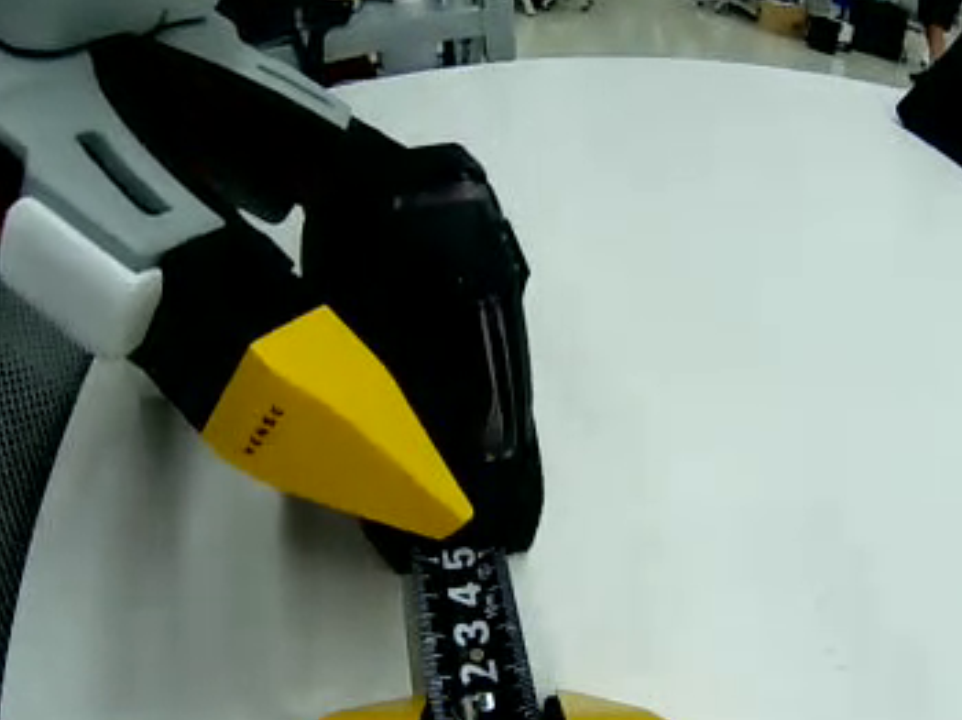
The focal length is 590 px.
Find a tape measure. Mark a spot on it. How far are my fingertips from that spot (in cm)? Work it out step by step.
Where the fingertips would meet: pixel (489, 691), depth: about 12.5 cm
Tape measure: pixel (471, 663), depth: about 11.9 cm
Forward = object depth - fingertip depth = 11.9 - 12.5 = -0.6 cm
Right of the fingertips: about -0.4 cm
Down from the fingertips: about -1.0 cm
Distance = sqrt(forward^2 + right^2 + down^2) = sqrt((-0.6)^2 + (-0.4)^2 + (-1.0)^2) = 1.2 cm
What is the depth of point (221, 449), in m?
0.101
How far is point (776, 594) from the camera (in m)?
0.135
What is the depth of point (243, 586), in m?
0.149
